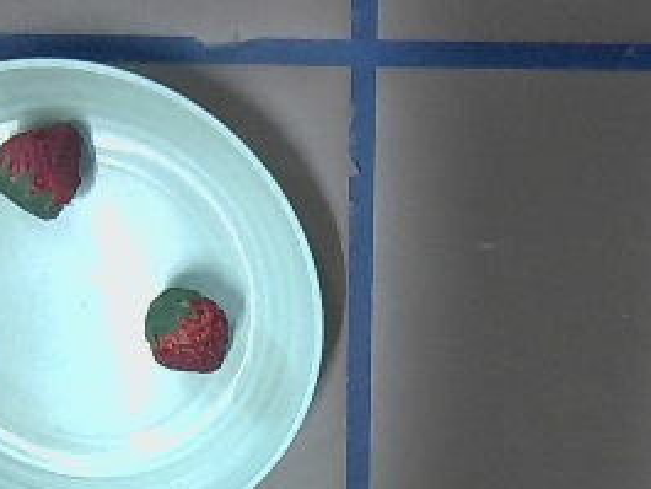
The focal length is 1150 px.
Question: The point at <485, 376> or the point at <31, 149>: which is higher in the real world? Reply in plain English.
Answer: The point at <31, 149> is higher.

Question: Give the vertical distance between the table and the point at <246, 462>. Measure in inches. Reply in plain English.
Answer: Its height is 0.8 in.

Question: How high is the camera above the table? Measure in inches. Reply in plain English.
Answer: The camera is at 17.5 in.

